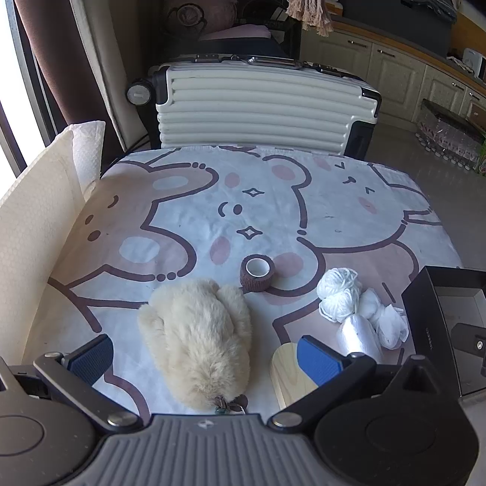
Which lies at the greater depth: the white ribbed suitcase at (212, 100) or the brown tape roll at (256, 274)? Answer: The white ribbed suitcase.
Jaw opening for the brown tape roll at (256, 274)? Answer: 4.2 centimeters.
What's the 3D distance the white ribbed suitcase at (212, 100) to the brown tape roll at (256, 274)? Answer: 37.7 centimeters.
